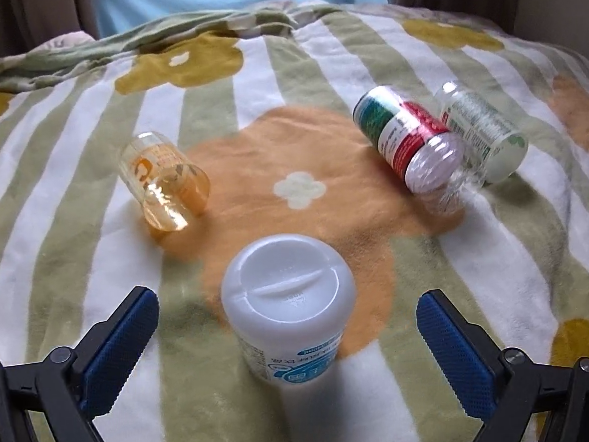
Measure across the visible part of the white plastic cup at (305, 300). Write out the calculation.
Real size ≈ 5.6 cm
Endpoints: (235, 333), (354, 279)
Size in pixels = sqrt((354 - 235)^2 + (333 - 279)^2) = 131 px
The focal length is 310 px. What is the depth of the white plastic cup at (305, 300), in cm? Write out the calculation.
Depth = focal length * real size / size in pixels = 310 * 5.6 / 131 = 13.3 cm
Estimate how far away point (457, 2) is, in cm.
87.0
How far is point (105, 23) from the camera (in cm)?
84.7
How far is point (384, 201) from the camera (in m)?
0.245
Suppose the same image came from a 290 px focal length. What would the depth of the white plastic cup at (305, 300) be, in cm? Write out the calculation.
Depth = focal length * real size / size in pixels = 290 * 5.6 / 131 = 12.4 cm
